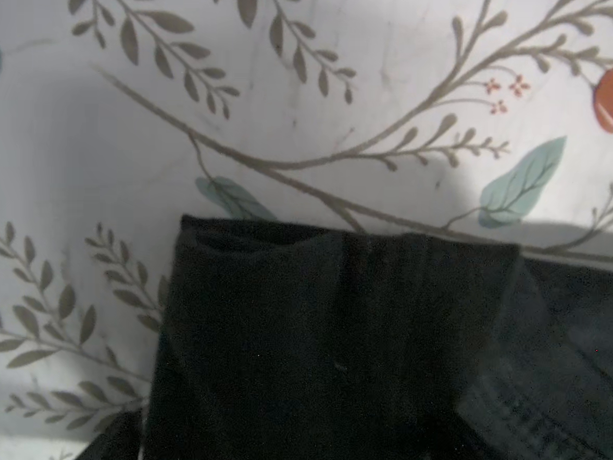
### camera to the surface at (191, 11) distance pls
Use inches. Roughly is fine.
3 in.

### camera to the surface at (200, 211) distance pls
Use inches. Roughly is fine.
4 in.

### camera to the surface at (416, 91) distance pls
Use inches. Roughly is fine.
4 in.

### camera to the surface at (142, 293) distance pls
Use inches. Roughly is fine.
4 in.

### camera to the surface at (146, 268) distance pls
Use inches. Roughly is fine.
4 in.

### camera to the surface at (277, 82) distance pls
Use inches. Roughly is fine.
3 in.

